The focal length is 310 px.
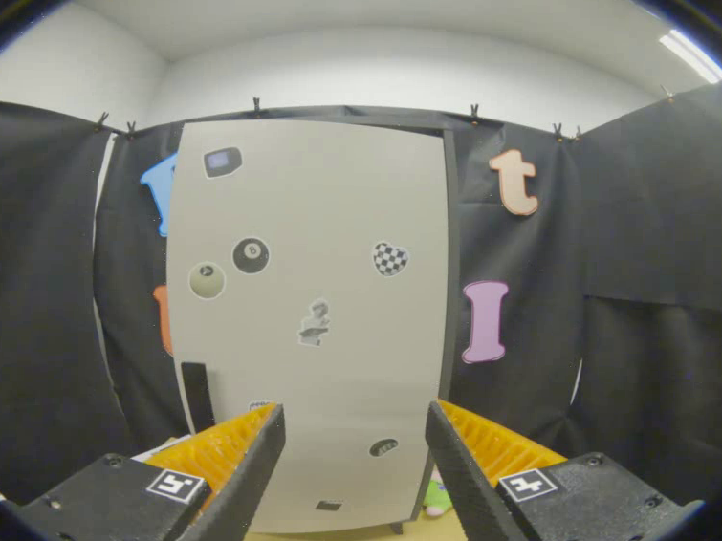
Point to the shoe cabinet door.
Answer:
[310,321]

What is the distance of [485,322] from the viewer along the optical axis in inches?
35.07

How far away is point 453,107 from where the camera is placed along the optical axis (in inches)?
39.77

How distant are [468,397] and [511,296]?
39.5 cm

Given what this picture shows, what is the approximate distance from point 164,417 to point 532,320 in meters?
1.273

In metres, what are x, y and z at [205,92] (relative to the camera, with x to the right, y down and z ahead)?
(-0.660, -0.911, 0.987)

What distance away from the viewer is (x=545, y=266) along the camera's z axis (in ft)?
2.934

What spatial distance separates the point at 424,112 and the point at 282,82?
600 millimetres

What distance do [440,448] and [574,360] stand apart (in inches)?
43.36

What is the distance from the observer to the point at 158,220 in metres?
0.826

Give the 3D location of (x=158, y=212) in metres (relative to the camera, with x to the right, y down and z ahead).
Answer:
(-0.654, -0.228, 0.828)

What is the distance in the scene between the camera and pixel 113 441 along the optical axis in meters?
0.586

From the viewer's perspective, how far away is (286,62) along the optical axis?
101.5 centimetres

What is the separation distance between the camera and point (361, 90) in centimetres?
101.1

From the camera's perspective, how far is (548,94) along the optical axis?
40.46 inches
